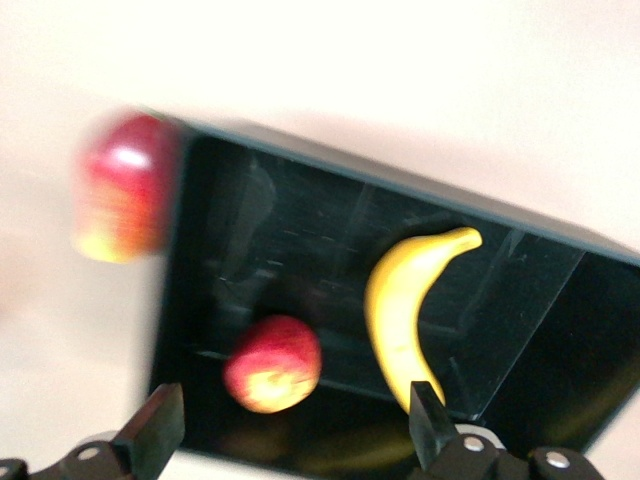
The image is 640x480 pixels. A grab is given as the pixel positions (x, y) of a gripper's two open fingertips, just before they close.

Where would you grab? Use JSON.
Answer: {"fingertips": [[352, 301], [427, 317]]}

